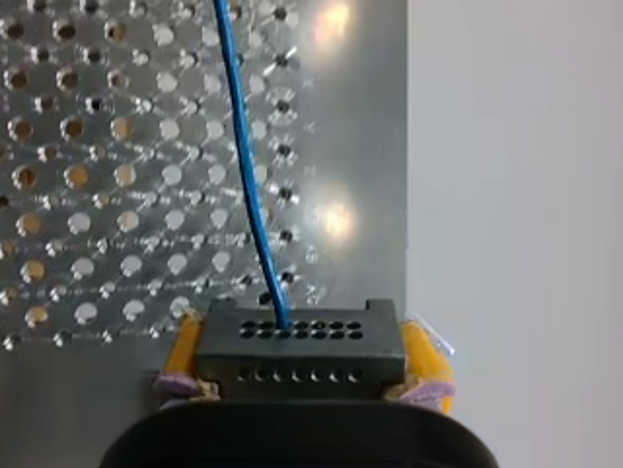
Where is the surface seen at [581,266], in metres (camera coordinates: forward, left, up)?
(0.337, -0.152, -0.018)

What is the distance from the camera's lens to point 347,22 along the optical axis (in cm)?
27.3

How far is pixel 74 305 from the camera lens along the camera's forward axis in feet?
0.822

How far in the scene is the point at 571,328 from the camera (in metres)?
0.340

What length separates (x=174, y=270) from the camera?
0.261 meters

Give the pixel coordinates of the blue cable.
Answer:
(246, 164)

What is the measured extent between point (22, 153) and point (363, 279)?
0.161 meters

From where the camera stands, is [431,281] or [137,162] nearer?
[137,162]

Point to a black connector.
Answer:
(298, 363)

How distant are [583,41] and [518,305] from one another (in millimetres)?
144

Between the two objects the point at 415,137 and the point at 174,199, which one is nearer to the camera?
the point at 174,199

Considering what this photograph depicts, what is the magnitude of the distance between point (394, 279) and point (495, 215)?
0.232 feet

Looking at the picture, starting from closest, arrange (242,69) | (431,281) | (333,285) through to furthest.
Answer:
(242,69) < (333,285) < (431,281)

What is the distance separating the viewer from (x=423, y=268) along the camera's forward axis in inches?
12.19

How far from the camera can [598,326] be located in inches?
13.60

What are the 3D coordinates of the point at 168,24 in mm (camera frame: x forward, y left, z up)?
(252, 61, 89)

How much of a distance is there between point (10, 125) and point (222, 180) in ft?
0.291

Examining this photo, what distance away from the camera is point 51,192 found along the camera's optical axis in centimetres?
24.5

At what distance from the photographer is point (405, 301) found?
0.965 ft
